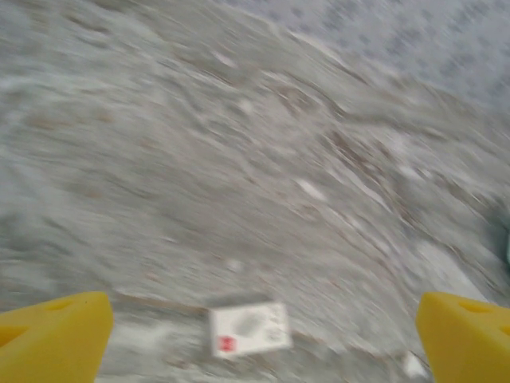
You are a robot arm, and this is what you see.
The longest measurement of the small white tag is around 2.2 inches.
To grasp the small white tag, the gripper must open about 1.2 inches.
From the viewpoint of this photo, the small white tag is 8.5 inches away.
